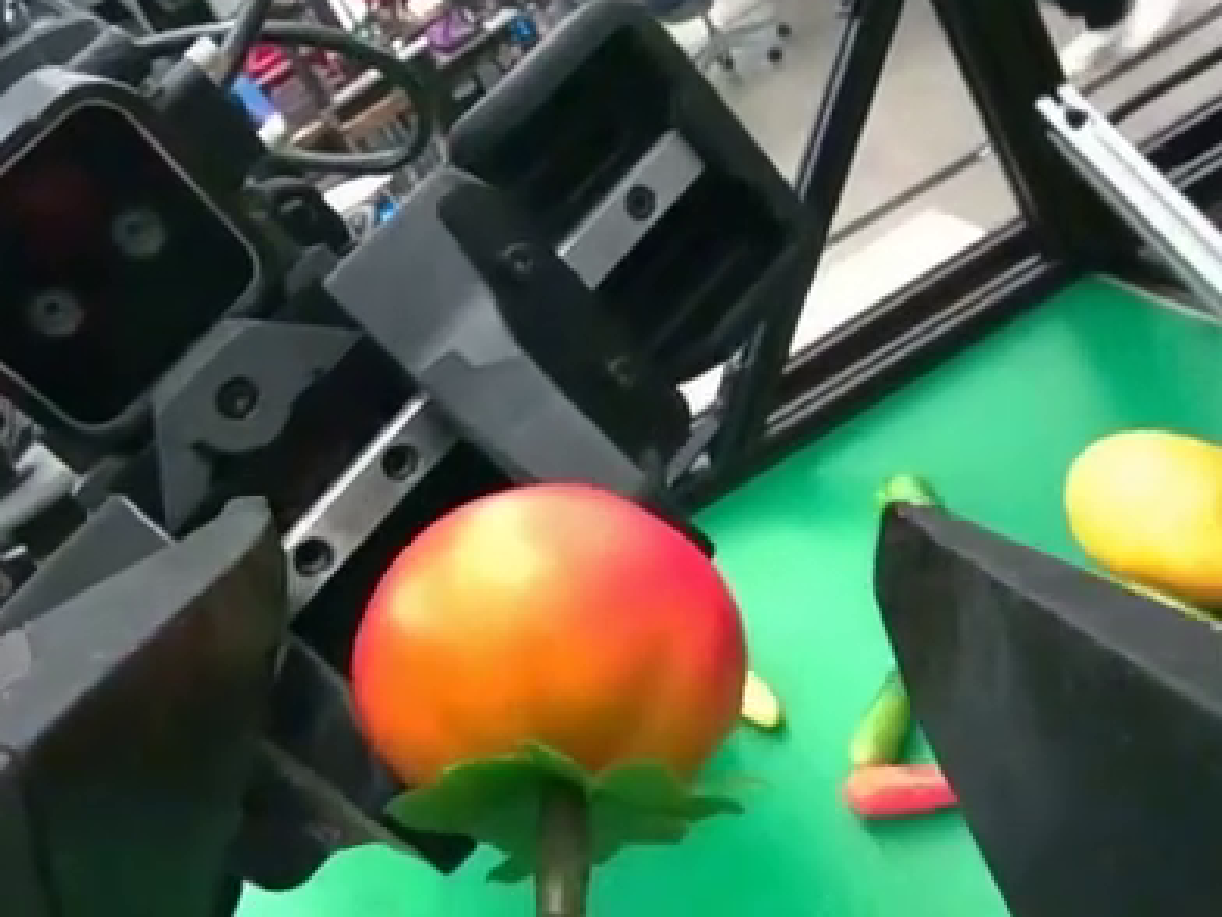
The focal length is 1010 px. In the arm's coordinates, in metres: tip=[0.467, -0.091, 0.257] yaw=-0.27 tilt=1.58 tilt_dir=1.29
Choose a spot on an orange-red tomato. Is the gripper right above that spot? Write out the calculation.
Orange-red tomato: pixel (553, 625)
Where the gripper would land: (588, 544)
Error right in the picture ≈ -0.001 m
Error up in the picture ≈ -0.027 m
Picture right, in the arm's axes = (cos(yaw), sin(yaw)) = (cos(-0.27), sin(-0.27)) = (0.964, -0.267)
Picture up, in the arm's axes = (-sin(yaw), cos(yaw)) = (0.267, 0.964)
Move = error right · picture right + error up · picture up = -0.001 · (0.964, -0.267) + (-0.027) · (0.267, 0.964) = (-0.008, -0.026) m
Goal = tip + move = (0.467, -0.091) + (-0.008, -0.026) = (0.459, -0.117) m
Distance to move = √((-0.008)² + (-0.026)²) = 0.027 m
Lined up (within 0.02 m)? 0.027 ≥ 0.02, so no
